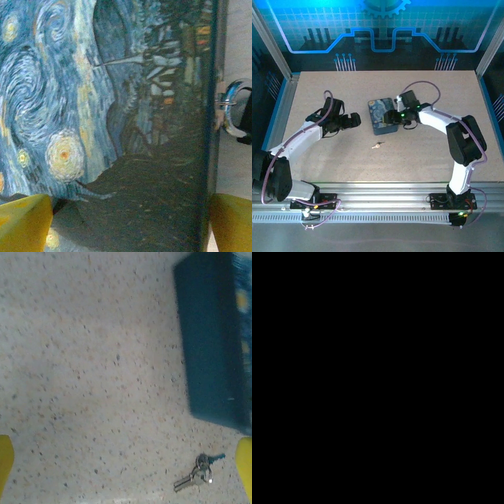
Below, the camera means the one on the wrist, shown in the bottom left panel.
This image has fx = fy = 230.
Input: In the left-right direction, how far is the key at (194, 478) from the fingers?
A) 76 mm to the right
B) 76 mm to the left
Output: A
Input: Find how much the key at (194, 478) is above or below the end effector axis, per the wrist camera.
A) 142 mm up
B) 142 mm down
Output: B
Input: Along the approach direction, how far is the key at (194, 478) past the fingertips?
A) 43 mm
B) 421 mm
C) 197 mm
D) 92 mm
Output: D
